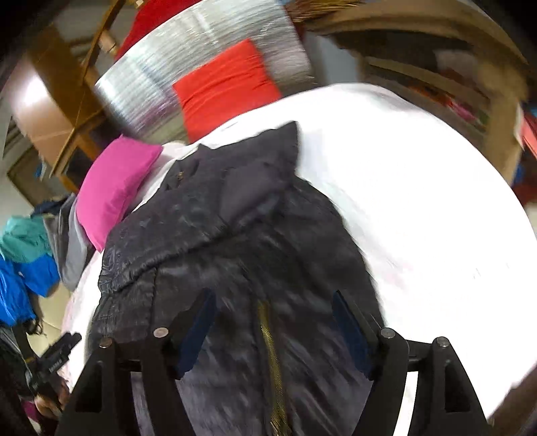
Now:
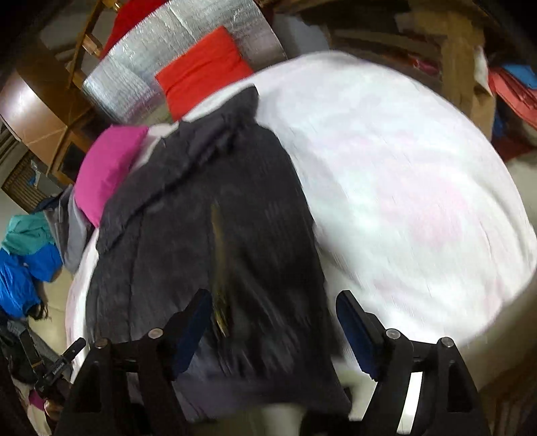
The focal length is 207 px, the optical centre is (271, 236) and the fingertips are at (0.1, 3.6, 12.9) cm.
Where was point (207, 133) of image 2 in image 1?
[246, 188]
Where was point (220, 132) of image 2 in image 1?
[263, 193]
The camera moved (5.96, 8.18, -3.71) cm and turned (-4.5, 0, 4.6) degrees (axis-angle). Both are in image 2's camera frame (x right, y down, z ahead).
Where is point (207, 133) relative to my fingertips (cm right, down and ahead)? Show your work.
Same point in image 1: (246, 188)
Lens distortion: too large to triangulate
Depth ≈ 25.7 cm
Right of the camera ≈ -9.1 cm
Down from the camera ≈ -14.6 cm
From the fingertips = (right, down, depth) − fingertips = (-9.1, -14.6, 25.7) − (0.1, 3.6, 12.9) = (-9.2, -18.2, 12.8) cm
Between the fingers? no
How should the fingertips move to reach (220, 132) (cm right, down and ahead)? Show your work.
Same point in image 1: (263, 193)
Lens distortion: too large to triangulate
Depth ≈ 25.4 cm
Right of the camera ≈ -7.2 cm
Down from the camera ≈ -14.5 cm
From the fingertips = (right, down, depth) − fingertips = (-7.2, -14.5, 25.4) − (0.1, 3.6, 12.9) = (-7.3, -18.1, 12.5) cm
Between the fingers? no
